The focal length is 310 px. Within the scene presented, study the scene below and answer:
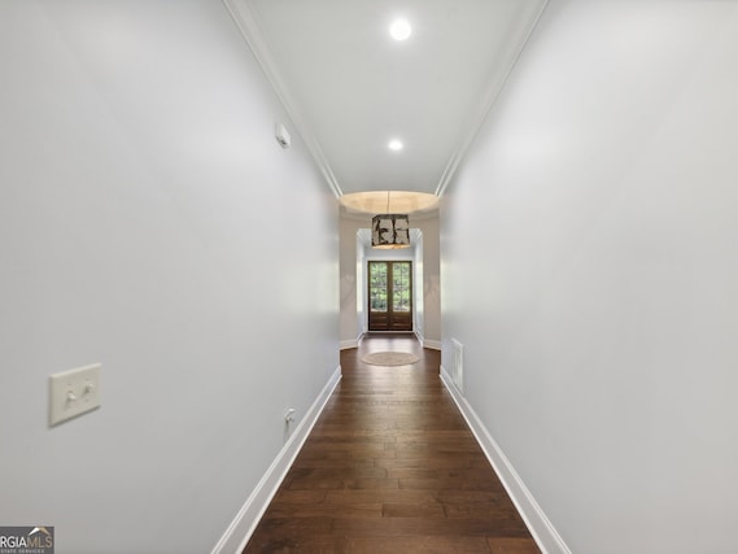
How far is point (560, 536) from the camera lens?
4.11ft

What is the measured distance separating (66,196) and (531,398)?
74.4 inches

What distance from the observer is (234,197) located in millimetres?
1479

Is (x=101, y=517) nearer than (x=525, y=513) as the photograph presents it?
Yes

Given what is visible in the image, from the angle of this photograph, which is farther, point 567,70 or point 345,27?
point 345,27

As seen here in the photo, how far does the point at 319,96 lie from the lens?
84.4 inches

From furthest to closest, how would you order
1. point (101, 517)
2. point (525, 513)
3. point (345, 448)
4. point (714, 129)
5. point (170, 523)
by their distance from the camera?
point (345, 448)
point (525, 513)
point (170, 523)
point (101, 517)
point (714, 129)

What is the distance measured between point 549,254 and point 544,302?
0.23 metres

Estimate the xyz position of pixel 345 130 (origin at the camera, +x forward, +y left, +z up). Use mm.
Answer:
(2610, 182, 1236)

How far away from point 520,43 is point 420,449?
104 inches

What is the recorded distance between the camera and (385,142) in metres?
2.82

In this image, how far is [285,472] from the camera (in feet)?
6.70

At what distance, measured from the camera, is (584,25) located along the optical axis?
108 cm

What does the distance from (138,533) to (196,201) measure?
107cm

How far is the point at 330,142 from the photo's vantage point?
283cm

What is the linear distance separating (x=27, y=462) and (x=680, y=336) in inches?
58.9

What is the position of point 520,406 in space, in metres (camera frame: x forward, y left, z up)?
(1.65, -0.85, -0.71)

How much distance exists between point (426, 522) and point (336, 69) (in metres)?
2.59

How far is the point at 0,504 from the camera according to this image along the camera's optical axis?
645 millimetres

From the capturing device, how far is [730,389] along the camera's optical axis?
619 mm

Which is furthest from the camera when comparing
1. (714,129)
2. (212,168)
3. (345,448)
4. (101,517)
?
(345,448)

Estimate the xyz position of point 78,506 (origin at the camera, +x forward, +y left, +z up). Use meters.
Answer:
(0.78, 0.69, -0.55)

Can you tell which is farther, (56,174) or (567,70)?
(567,70)
